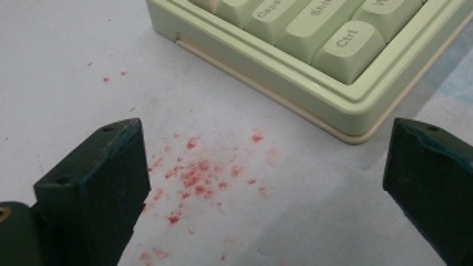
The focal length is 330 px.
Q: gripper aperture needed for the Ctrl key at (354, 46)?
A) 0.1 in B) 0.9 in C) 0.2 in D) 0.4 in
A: B
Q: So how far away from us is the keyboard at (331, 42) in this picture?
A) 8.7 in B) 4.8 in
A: B
